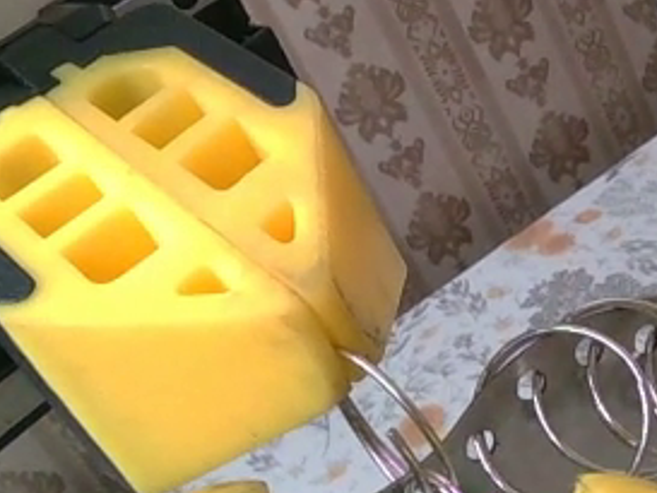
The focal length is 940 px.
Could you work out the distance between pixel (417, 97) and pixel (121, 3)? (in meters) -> about 0.666 meters
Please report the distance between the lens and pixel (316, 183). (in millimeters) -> about 119 millimeters
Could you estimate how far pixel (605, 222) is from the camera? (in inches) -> about 30.0 inches
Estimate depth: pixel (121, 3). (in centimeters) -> about 17.6 centimeters
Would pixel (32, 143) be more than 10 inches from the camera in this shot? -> no
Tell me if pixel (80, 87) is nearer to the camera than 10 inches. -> yes
